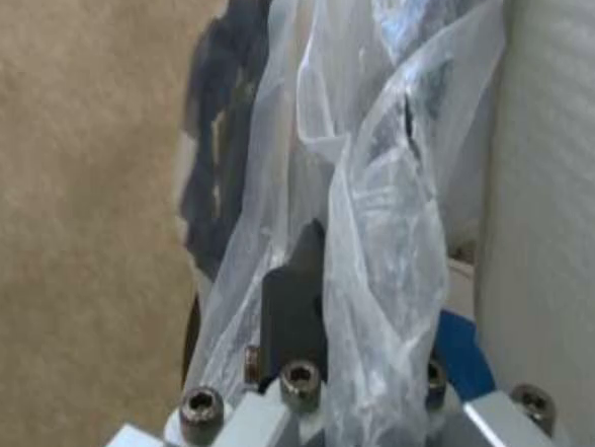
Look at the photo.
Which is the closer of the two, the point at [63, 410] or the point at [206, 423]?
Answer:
point at [206, 423]
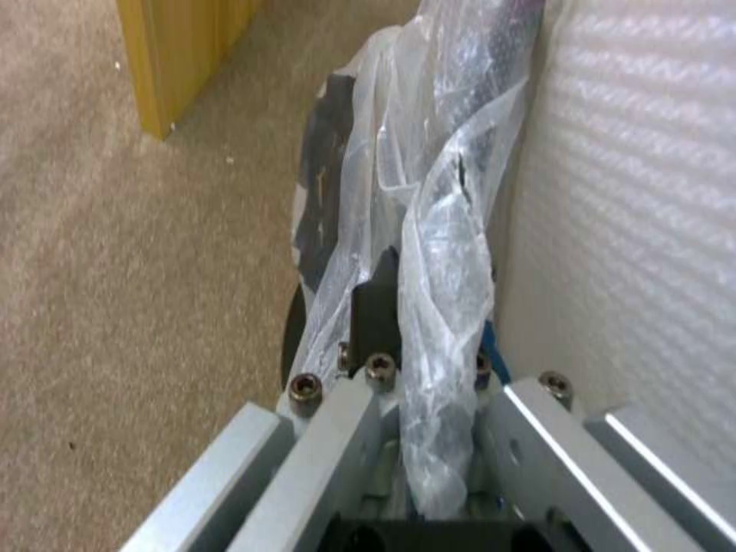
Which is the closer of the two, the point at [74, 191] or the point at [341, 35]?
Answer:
point at [74, 191]
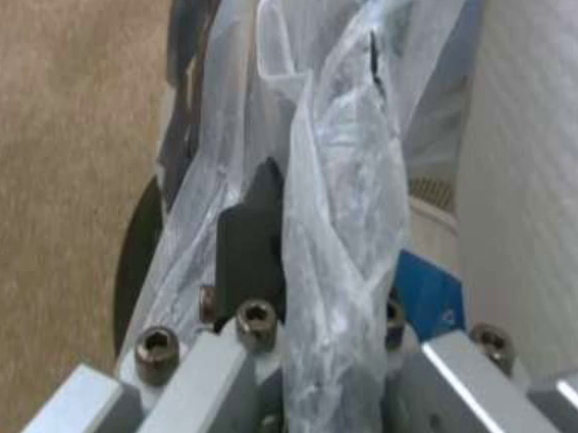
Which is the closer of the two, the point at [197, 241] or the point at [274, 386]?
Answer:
point at [274, 386]
